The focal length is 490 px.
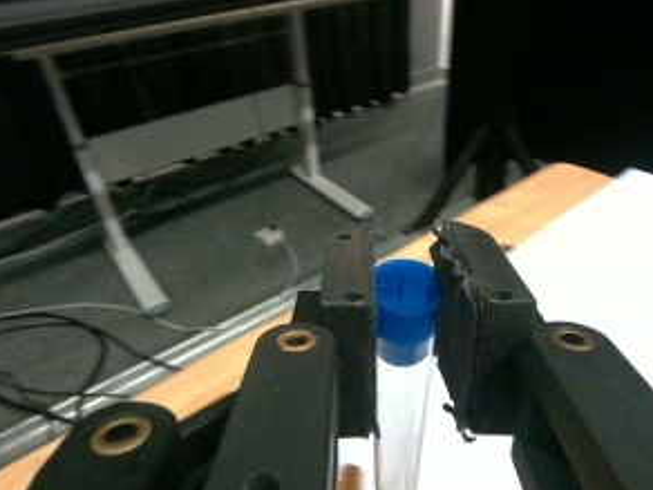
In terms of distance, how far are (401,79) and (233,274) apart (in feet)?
5.178

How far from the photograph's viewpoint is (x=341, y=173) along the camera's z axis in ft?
6.533

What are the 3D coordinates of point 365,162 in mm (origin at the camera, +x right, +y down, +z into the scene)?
(170, -352, 2064)

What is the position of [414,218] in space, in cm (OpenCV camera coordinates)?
(30.6, -9.2, 165.6)

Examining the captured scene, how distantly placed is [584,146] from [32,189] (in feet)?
6.155

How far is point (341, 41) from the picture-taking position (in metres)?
2.248

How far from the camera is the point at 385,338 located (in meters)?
0.093

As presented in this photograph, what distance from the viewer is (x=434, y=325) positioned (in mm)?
92

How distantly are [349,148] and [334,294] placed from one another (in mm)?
2145

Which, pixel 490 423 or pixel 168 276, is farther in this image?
pixel 168 276

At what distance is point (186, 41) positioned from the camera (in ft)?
5.971

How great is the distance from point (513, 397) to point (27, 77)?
203.4 cm

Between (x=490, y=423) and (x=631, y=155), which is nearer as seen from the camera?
(x=490, y=423)

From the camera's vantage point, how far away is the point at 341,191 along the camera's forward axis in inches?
70.40

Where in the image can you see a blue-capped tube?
(403,350)

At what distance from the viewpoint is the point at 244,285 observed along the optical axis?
1.467m

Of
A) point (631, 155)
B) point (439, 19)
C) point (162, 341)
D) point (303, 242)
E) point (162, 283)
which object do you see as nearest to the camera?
point (631, 155)

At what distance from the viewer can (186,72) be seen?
1868mm
